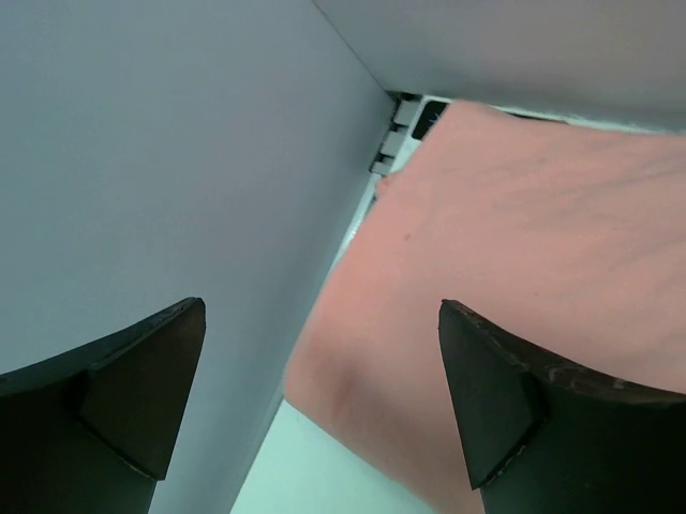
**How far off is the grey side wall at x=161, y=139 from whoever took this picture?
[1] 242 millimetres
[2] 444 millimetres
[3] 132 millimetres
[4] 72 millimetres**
1

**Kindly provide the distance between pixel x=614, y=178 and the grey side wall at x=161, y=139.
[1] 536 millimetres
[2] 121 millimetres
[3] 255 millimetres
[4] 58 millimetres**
3

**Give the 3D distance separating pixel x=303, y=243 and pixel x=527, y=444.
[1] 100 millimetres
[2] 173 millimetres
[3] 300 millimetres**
3

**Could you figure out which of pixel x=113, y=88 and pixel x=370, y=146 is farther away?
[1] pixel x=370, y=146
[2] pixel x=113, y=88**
1

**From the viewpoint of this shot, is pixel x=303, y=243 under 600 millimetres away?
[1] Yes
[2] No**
1

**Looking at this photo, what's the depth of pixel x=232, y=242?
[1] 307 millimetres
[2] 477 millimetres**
1

